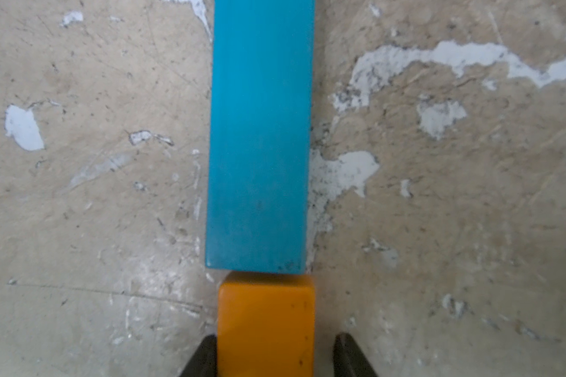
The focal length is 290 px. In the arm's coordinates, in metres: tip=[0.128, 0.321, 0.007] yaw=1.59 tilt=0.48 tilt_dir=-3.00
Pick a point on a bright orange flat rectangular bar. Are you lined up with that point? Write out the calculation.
Bright orange flat rectangular bar: pixel (266, 354)
Spot straight below the gripper: (275, 352)
Error right in the image ≈ -0.002 m
Error up in the image ≈ 0.005 m
Image right, in the arm's axes = (cos(yaw), sin(yaw)) = (cos(1.59), sin(1.59)) = (-0.019, 1.000)
Image up, in the arm's axes = (-sin(yaw), cos(yaw)) = (-1.000, -0.019)
Move = error right · image right + error up · image up = -0.002 · (-0.019, 1.000) + 0.005 · (-1.000, -0.019) = (-0.005, -0.002) m
Goal = tip + move = (0.128, 0.321) + (-0.005, -0.002) = (0.123, 0.319) m
Distance to move = √((-0.005)² + (-0.002)²) = 0.005 m
Lined up (within 0.02 m)? 0.005 < 0.02, so yes
